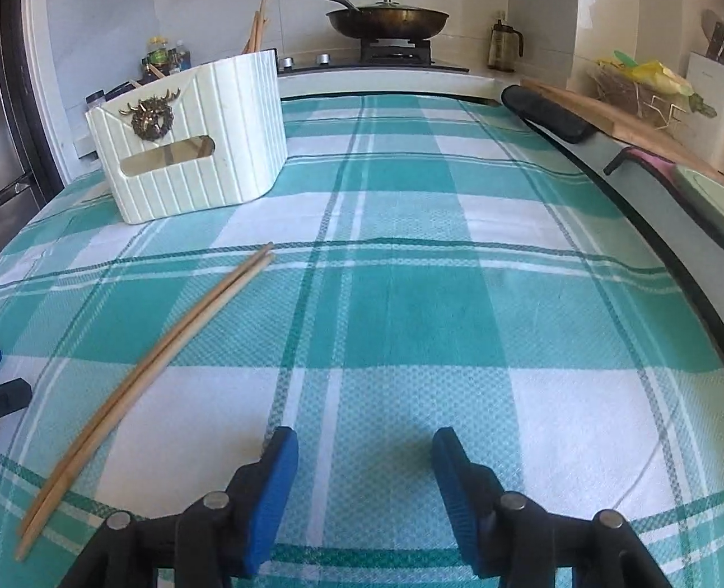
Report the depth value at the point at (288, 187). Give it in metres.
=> 0.290 m
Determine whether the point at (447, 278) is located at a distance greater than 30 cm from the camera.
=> no
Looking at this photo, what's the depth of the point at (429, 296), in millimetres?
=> 177 mm
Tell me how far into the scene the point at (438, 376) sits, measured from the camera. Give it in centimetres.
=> 14.1 cm
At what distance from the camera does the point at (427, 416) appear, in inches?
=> 5.0 in
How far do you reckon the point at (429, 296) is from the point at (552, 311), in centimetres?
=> 6.9 cm
